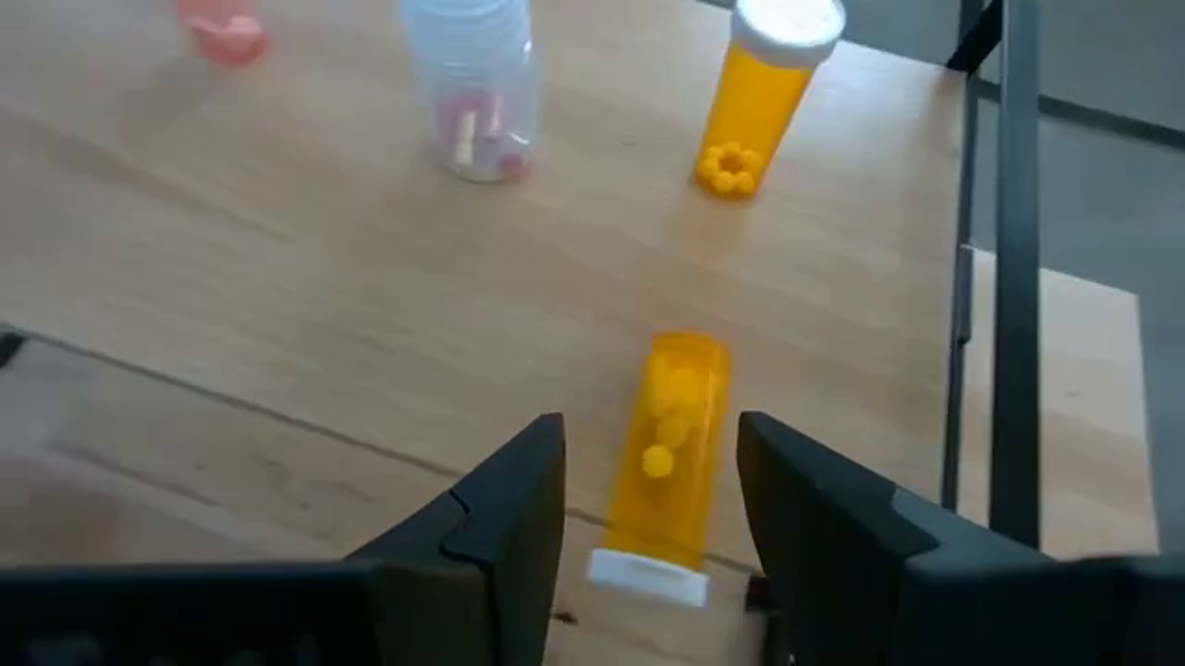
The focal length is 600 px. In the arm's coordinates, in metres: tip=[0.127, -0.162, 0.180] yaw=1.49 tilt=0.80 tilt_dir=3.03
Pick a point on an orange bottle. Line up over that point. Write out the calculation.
Orange bottle: at (760, 93)
Going straight down, the gripper lands at: (647, 473)
Offset right in the image: about 0.029 m
Offset up in the image: about 0.091 m
Image right, in the arm's axes = (cos(yaw), sin(yaw)) = (cos(1.49), sin(1.49)) = (0.081, 0.997)
Image up, in the arm's axes = (-sin(yaw), cos(yaw)) = (-0.997, 0.081)
Move = offset right * image right + offset up * image up = 0.029 * (0.081, 0.997) + 0.091 * (-0.997, 0.081) = (-0.088, 0.036) m
Target = tip + move = (0.127, -0.162) + (-0.088, 0.036) = (0.039, -0.126) m
Length of the move = sqrt((-0.088)^2 + 0.036^2) = 0.095 m
Lined up before moving (within 0.02 m)? 0.095 >= 0.02, so no
